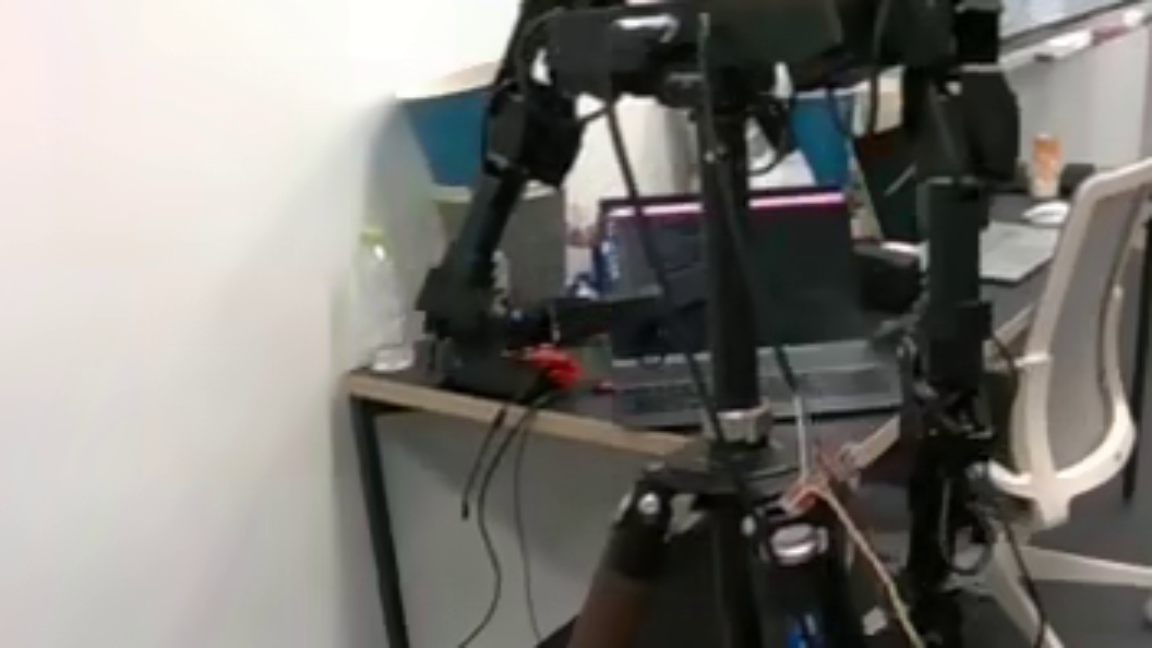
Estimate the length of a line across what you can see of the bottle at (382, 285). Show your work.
Real span ≈ 20.0 cm
Opposite edges: (382, 234), (382, 371)
Span in the image = 371 - 234 = 137 px
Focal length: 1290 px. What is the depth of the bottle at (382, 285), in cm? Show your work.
Depth = focal length × real span / span in the image = 1290 × 20.0 / 137 = 188.3 cm
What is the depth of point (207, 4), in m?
1.546
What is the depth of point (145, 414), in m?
1.595
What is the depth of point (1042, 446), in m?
2.086
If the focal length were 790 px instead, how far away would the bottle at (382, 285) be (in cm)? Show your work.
Depth = focal length × real span / span in the image = 790 × 20.0 / 137 = 115.3 cm
